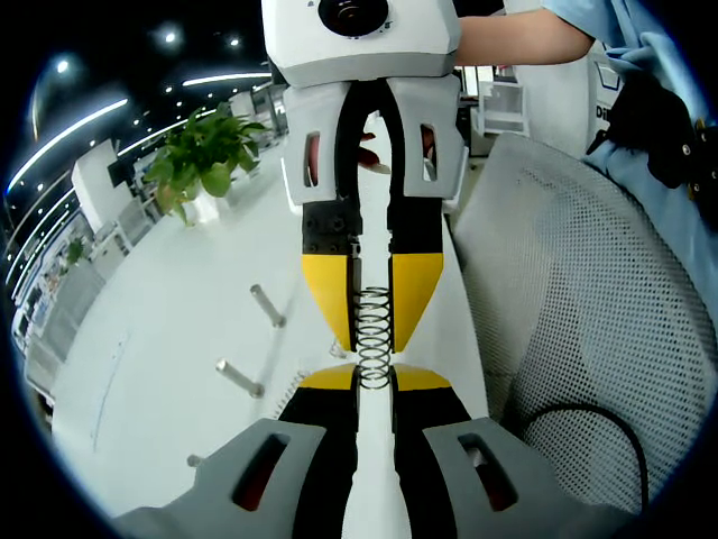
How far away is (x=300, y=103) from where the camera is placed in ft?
0.29

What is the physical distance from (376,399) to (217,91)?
20.544 ft

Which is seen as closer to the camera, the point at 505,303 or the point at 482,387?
the point at 482,387

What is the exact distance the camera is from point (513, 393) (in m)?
0.15

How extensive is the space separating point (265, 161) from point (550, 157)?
1127 millimetres

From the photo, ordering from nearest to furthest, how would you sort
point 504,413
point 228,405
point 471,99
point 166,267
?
point 504,413 < point 228,405 < point 166,267 < point 471,99

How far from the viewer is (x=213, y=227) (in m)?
0.51

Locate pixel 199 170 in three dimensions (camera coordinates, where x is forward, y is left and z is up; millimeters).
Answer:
(422, 397, 215)

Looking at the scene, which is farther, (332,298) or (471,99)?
(471,99)

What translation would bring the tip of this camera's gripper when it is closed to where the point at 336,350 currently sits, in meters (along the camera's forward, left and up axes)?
(0.086, 0.033, -0.021)

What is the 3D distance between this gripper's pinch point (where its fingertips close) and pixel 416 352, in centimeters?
9.3

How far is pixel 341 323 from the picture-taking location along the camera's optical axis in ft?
0.33

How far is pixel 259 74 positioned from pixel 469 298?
6358 mm

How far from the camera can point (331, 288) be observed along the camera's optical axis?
0.319 feet

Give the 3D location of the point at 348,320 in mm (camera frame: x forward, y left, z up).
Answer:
(99, 9, -25)

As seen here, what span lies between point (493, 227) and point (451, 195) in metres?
0.18

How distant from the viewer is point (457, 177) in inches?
3.44

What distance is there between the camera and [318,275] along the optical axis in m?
0.10

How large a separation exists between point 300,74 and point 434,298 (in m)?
0.22

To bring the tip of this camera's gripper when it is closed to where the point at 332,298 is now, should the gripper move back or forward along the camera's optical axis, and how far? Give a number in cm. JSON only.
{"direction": "back", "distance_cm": 1.8}

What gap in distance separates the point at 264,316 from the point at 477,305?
244mm

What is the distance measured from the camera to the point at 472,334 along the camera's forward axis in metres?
0.20

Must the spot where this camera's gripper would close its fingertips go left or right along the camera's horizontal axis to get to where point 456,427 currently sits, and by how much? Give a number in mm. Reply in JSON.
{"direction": "right", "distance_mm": 23}

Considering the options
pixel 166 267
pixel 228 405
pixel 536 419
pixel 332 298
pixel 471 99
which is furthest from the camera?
pixel 471 99

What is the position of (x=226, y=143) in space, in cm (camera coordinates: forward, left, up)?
(44.4, 34.3, 28.6)

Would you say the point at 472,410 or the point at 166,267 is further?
the point at 166,267

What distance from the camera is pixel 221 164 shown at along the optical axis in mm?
453
